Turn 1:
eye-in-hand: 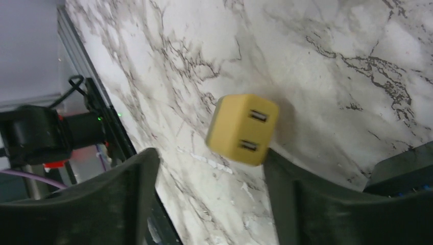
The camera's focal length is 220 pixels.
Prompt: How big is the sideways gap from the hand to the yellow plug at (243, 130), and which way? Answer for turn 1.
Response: Right by 1.9 cm.

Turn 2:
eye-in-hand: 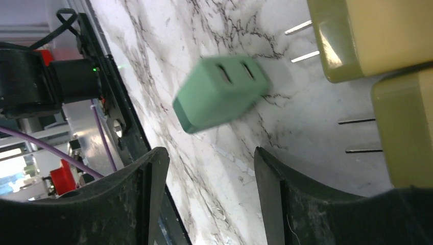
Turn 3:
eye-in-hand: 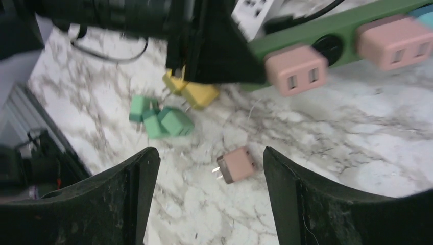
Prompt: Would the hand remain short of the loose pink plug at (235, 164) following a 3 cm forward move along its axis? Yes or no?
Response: Yes.

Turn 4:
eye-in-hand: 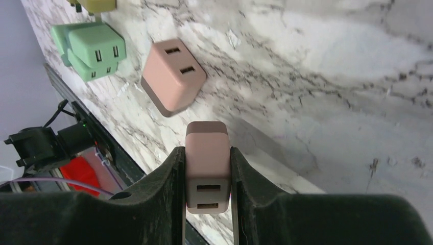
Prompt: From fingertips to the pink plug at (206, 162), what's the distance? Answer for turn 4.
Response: ~2.8 cm.

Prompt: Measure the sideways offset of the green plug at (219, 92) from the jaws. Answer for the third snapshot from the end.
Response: Right by 0.6 cm.

